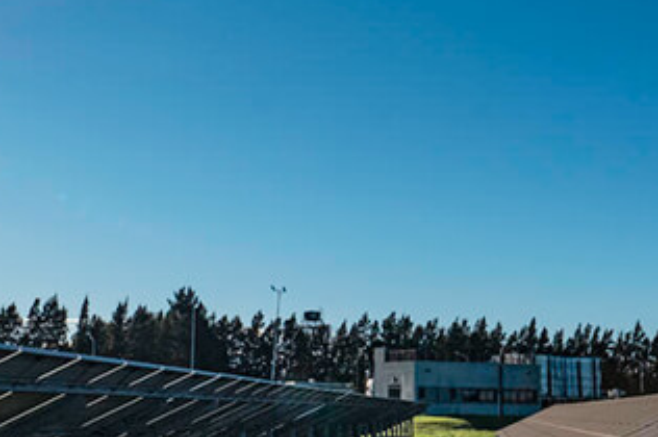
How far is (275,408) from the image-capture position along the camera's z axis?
26.4 meters

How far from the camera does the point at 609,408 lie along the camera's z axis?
3739 cm

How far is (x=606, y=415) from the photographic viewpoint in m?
33.4

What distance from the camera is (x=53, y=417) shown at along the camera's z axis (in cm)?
1345

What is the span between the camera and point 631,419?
26.0 m

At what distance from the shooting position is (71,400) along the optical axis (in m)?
13.1

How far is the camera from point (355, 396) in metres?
36.1

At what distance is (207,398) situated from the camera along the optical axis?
18408 millimetres

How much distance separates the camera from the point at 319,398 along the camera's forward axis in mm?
28833
